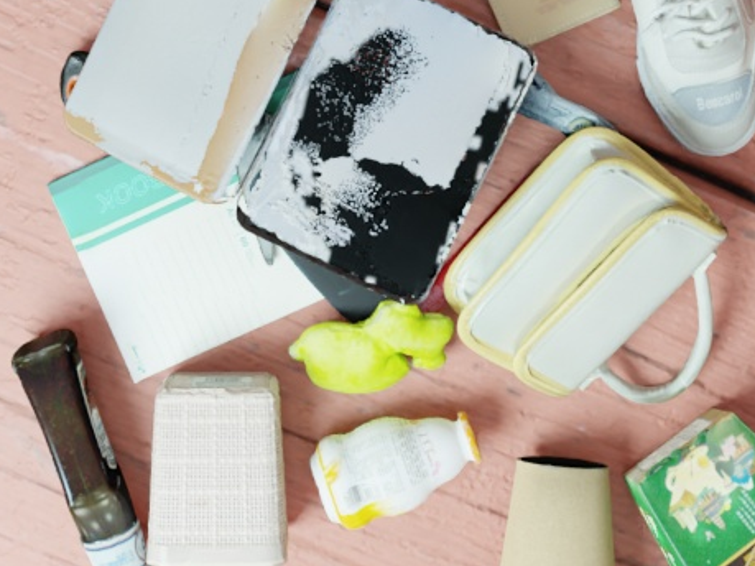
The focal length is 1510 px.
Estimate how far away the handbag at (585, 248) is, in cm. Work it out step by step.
Edge pixels: (685, 185), (522, 382)
True size ≈ 16.6 cm
Size in the image = √((685 − 522)² + (382 − 185)²) = 256 px
Depth = focal length × true size ÷ size in the image = 1510 × 16.6 ÷ 256 = 97.9 cm
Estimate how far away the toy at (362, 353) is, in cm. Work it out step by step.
Edge pixels: (305, 370), (454, 321)
True size ≈ 10.4 cm
Size in the image = √((454 − 305)² + (370 − 321)²) = 157 px
Depth = focal length × true size ÷ size in the image = 1510 × 10.4 ÷ 157 = 100.0 cm
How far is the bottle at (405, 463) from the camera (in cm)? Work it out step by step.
Edge pixels: (317, 489), (475, 437)
True size ≈ 11.0 cm
Size in the image = √((475 − 317)² + (489 − 437)²) = 166 px
Depth = focal length × true size ÷ size in the image = 1510 × 11.0 ÷ 166 = 100.1 cm
